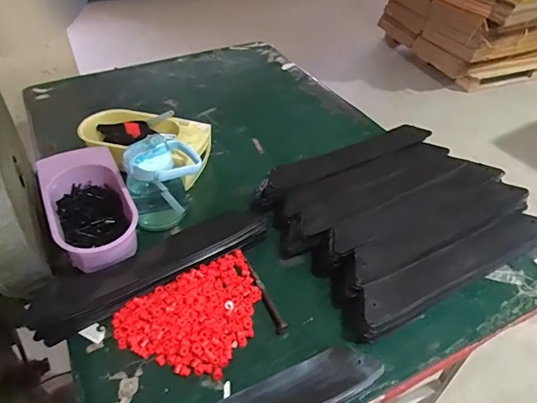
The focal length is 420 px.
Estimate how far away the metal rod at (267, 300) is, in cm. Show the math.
Endpoints: (249, 262), (281, 334)
Real size ≈ 13.5 cm
Size in the image = √((281 − 249)² + (334 − 262)²) = 79 px
Depth = focal length × real size / size in the image = 420 × 13.5 / 79 = 71.8 cm
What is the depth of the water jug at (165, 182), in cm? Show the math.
Endpoints: (160, 133), (160, 231)
Real size ≈ 19.3 cm
Size in the image = 231 − 133 = 98 px
Depth = focal length × real size / size in the image = 420 × 19.3 / 98 = 82.7 cm
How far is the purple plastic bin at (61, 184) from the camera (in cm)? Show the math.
Endpoints: (67, 151), (106, 267)
Real size ≈ 23.2 cm
Size in the image = √((106 − 67)² + (267 − 151)²) = 122 px
Depth = focal length × real size / size in the image = 420 × 23.2 / 122 = 79.9 cm
